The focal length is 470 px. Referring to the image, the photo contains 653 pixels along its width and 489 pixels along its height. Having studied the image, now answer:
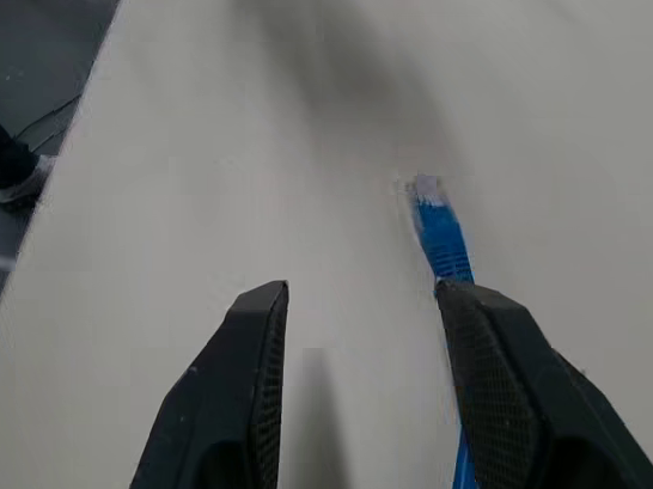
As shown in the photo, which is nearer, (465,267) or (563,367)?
(563,367)

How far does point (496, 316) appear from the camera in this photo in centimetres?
7.6

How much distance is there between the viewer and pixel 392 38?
8.93 inches

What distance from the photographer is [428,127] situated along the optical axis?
186 mm

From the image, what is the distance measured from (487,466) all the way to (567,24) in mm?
225

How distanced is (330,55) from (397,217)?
4.11 inches

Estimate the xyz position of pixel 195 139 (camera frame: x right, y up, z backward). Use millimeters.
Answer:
(-54, 43, -193)

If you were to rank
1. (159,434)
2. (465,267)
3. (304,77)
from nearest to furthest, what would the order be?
(159,434)
(465,267)
(304,77)

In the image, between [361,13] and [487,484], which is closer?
[487,484]

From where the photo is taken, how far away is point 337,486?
109 mm

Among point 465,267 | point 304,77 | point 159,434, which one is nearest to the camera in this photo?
point 159,434

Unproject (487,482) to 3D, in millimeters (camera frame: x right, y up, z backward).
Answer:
(25, -38, -74)

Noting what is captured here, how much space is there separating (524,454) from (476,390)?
0.62 inches

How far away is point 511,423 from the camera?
0.065m

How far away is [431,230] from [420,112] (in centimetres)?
6.3

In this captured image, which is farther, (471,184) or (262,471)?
(471,184)

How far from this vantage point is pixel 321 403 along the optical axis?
4.72 inches

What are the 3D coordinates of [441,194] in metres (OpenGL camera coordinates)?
(0.040, 0.017, -0.163)

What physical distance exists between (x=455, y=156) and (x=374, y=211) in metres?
0.039

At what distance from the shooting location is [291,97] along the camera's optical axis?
205 millimetres

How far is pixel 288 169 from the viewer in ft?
0.586

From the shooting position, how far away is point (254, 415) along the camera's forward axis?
0.062 m

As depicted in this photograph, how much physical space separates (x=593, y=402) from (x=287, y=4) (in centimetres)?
24.4
